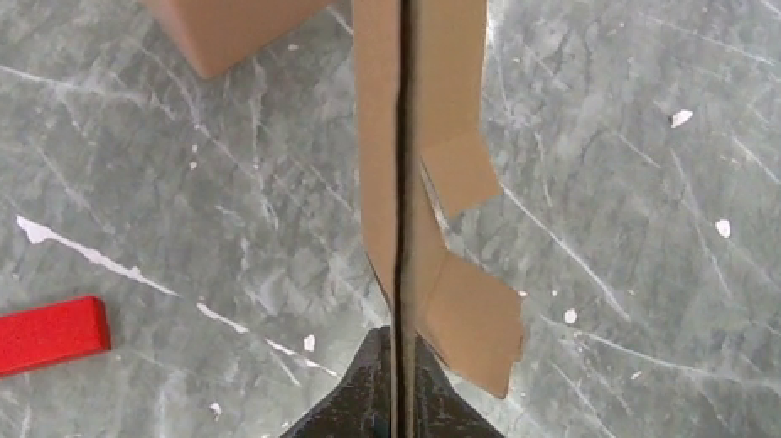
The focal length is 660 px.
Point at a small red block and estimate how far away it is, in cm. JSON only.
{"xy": [31, 339], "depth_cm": 33.1}
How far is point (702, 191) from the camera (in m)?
0.38
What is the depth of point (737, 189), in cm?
38.5
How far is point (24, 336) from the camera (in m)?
0.33
